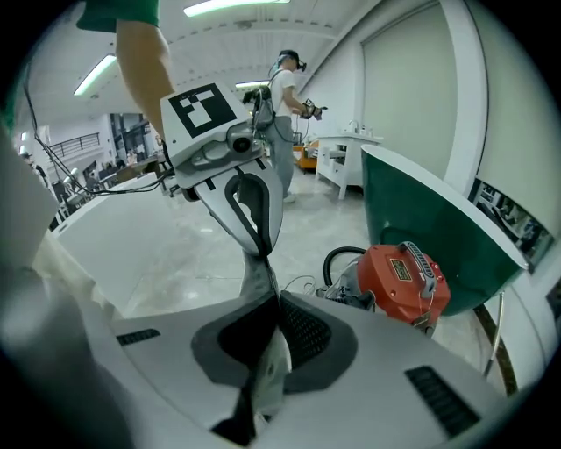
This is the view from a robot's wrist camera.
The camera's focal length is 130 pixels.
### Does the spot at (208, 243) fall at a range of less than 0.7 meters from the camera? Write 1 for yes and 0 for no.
0

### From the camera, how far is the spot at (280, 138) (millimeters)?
approx. 1103 millimeters

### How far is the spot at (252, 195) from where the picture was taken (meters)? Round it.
approx. 0.17 meters

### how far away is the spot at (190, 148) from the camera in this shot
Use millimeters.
approx. 94 millimeters

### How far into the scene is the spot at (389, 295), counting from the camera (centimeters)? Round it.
approx. 18 centimeters

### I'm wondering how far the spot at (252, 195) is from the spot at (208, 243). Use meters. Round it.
approx. 0.95 meters

